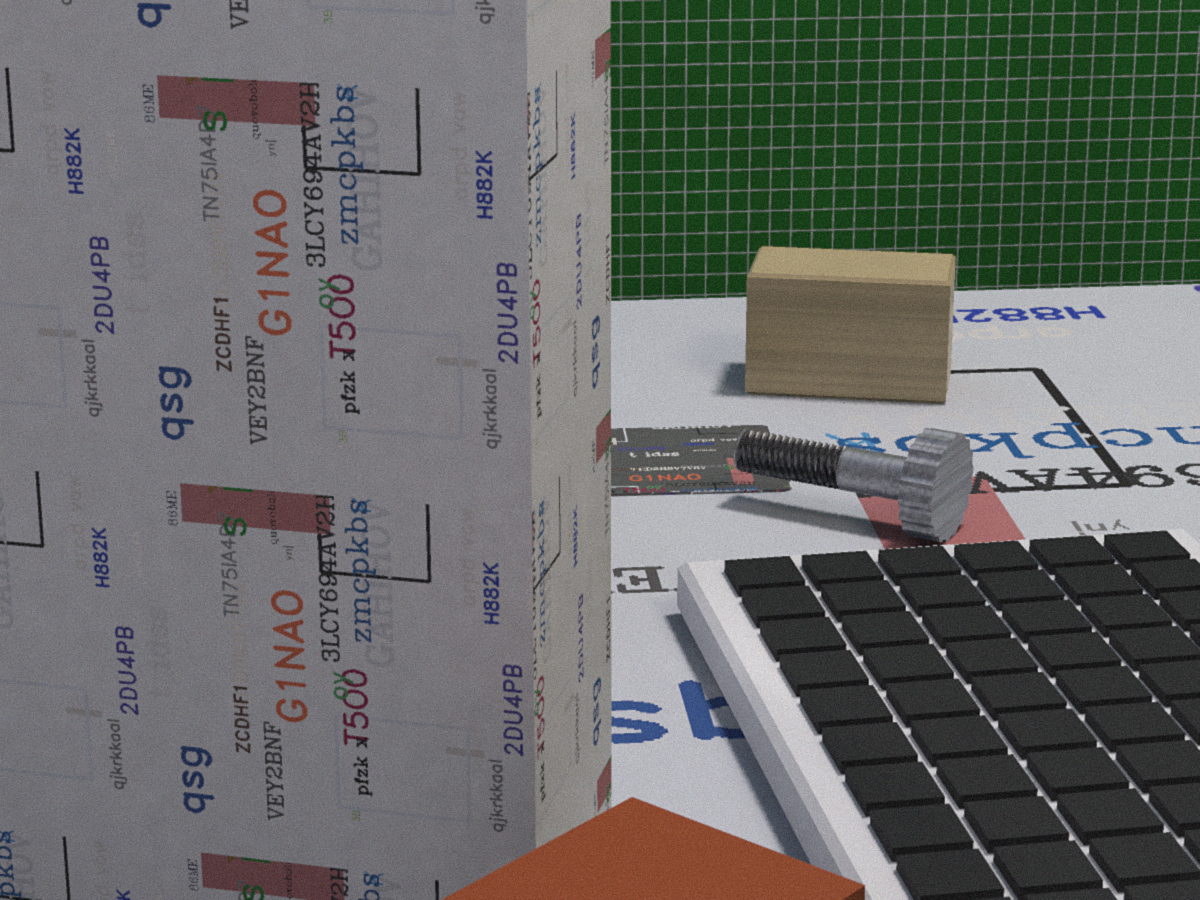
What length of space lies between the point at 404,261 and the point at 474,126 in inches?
1.05

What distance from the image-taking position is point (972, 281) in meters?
1.209

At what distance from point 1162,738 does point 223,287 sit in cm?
22.4

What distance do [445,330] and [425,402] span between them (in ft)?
0.044

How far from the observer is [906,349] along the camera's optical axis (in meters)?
0.822

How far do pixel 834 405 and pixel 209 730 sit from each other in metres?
0.360

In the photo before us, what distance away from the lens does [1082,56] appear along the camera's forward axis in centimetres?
118.0

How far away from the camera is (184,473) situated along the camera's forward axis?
485mm

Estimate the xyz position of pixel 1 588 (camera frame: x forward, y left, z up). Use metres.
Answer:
(0.502, 0.108, -0.025)

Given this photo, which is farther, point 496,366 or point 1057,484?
point 1057,484

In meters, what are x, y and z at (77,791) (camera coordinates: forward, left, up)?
(0.512, 0.096, -0.063)

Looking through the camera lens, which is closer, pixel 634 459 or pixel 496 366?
pixel 496 366

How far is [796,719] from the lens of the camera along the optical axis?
58.7cm

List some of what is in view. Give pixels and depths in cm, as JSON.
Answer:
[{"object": "bolt", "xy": [910, 480], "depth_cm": 70.8}]

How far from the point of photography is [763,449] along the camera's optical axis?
0.738 meters

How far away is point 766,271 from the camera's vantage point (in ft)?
2.704

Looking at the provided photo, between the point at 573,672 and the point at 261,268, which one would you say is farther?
the point at 573,672

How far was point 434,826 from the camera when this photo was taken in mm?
496
